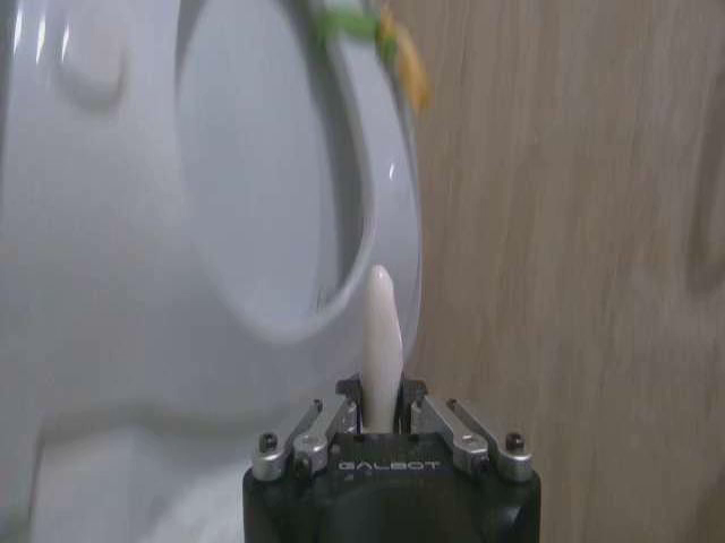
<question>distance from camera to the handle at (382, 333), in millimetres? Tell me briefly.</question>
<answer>187 millimetres, roughly.</answer>
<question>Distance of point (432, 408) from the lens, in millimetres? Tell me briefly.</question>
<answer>164 millimetres, roughly.</answer>
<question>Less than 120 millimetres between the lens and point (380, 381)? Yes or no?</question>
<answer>No</answer>
